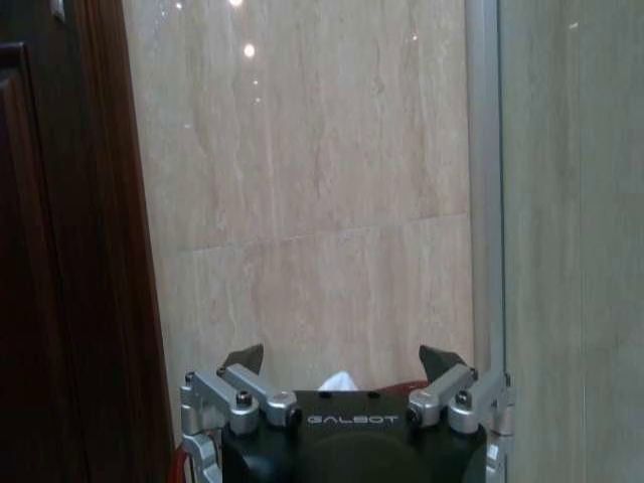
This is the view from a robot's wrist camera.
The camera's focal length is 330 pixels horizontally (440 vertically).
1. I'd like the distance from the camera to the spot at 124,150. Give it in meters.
~0.426 meters
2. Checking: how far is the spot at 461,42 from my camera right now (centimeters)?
~48.6 centimeters
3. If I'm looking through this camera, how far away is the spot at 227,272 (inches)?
~18.5 inches
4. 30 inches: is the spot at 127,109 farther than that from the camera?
no
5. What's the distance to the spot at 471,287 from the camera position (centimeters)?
~52.0 centimeters
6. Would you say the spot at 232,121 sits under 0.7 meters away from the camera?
yes
